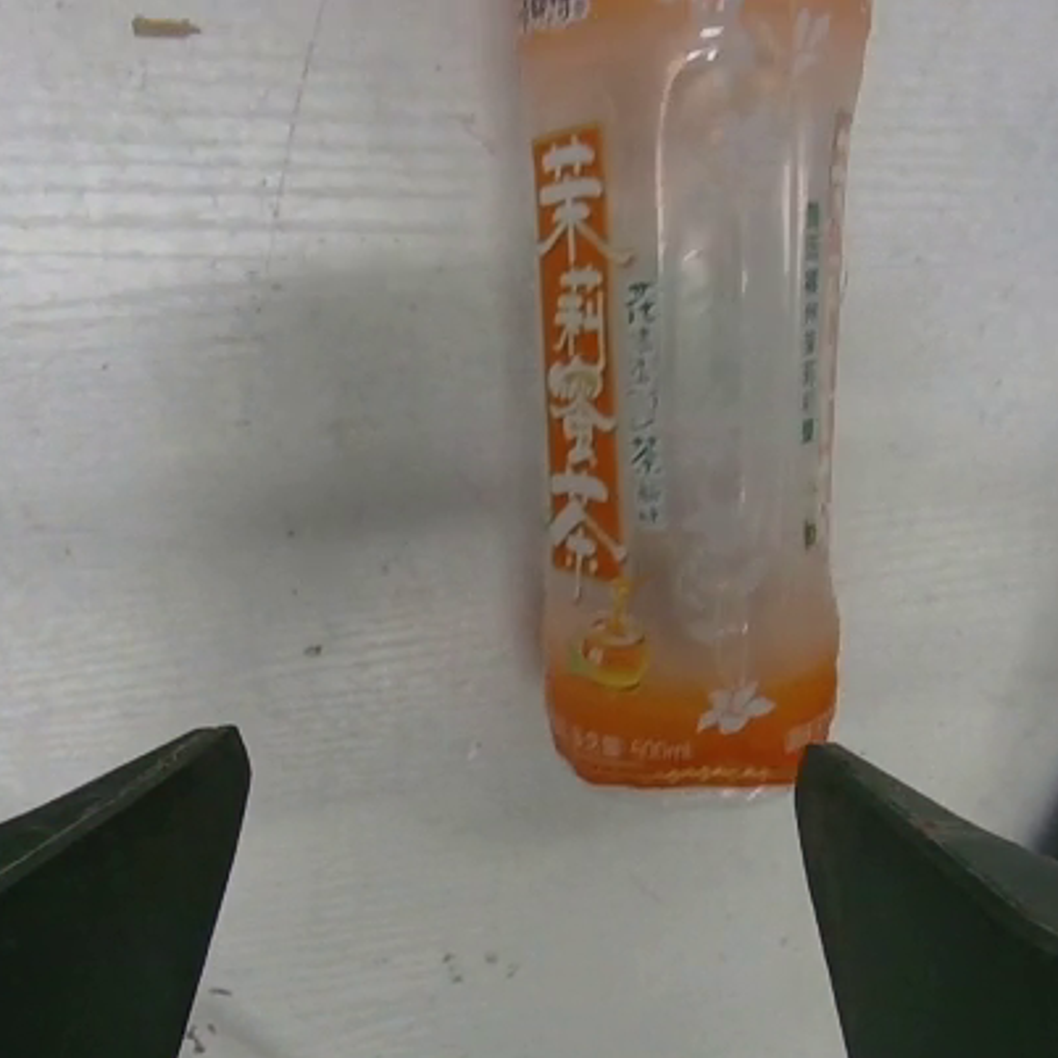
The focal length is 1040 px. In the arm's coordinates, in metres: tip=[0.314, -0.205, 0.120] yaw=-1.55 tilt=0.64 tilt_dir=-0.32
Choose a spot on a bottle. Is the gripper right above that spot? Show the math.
Bottle: pixel (693, 117)
Spot straight below the gripper: (428, 591)
Offset right in the picture ≈ 0.040 m
Offset up in the picture ≈ 0.094 m
Picture right, in the arm's axes = (cos(yaw), sin(yaw)) = (cos(-1.55), sin(-1.55)) = (0.021, -1.000)
Picture up, in the arm's axes = (-sin(yaw), cos(yaw)) = (1.000, 0.021)
Move = offset right × picture right + offset up × picture up = 0.040 × (0.021, -1.000) + 0.094 × (1.000, 0.021) = (0.095, -0.038) m
Goal = tip + move = (0.314, -0.205) + (0.095, -0.038) = (0.409, -0.243) m
Length of the move = √(0.095² + (-0.038)²) = 0.102 m
Lined up (within 0.02 m)? 0.102 ≥ 0.02, so no
